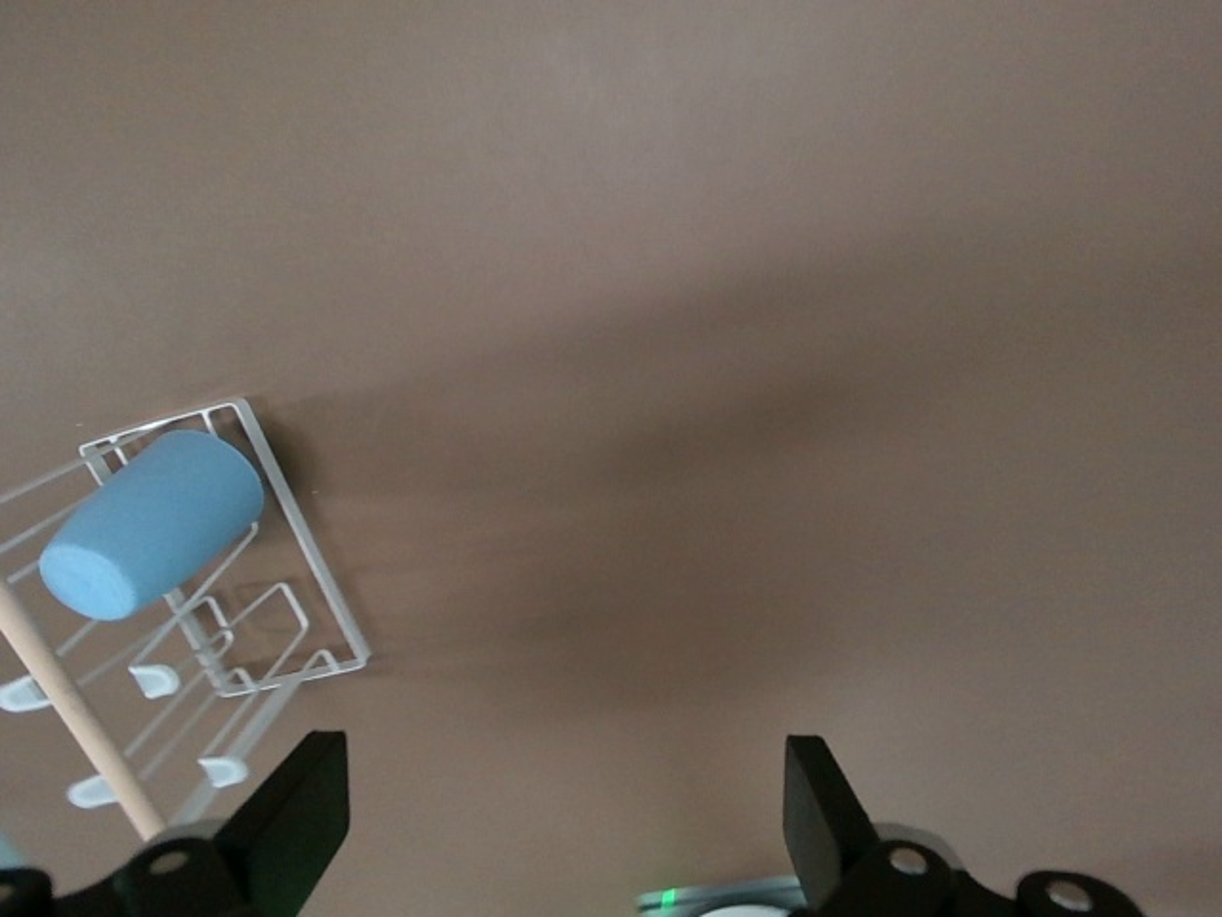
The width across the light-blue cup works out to 2.8 in.
